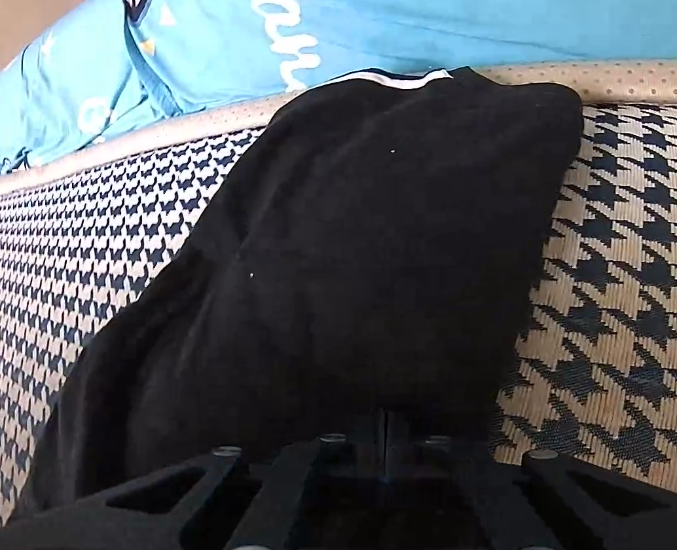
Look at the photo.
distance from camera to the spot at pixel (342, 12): 30.3 centimeters
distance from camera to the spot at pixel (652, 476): 11.0 centimeters
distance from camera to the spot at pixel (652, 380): 12.8 centimeters
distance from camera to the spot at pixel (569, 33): 24.2 centimeters
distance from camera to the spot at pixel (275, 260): 20.1 centimeters
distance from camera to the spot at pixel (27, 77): 51.4 centimeters
